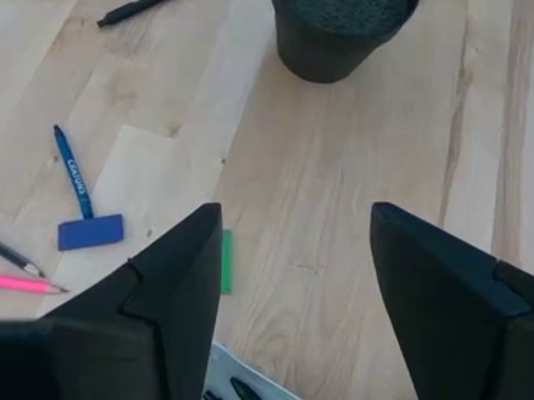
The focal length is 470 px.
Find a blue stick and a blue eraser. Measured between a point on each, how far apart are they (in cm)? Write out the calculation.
Blue stick: at (78, 184), depth ≈ 37.1 cm
Blue eraser: at (88, 232), depth ≈ 36.0 cm
Difference in the image plane ≈ 3.8 cm
Depth difference = 37.1 - 36.0 = 1.1 cm
Distance = sqrt(difference in the image plane^2 + depth difference^2) = sqrt(3.8^2 + 1.1^2) = 4.0 cm
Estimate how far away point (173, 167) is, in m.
0.393
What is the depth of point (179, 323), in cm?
6.9
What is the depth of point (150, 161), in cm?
39.3
